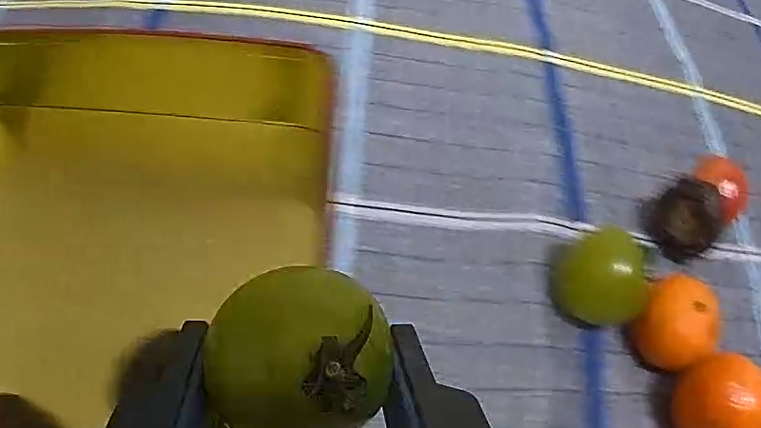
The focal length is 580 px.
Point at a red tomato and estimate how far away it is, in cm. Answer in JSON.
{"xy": [724, 186], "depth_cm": 21.1}
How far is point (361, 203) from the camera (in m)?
0.23
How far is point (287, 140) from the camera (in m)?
0.25
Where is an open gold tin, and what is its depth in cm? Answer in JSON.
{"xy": [142, 210], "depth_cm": 22.5}
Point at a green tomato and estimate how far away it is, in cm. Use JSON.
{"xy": [299, 369], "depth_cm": 9.4}
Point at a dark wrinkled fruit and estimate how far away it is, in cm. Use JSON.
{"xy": [684, 217], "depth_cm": 20.7}
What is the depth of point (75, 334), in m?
0.20
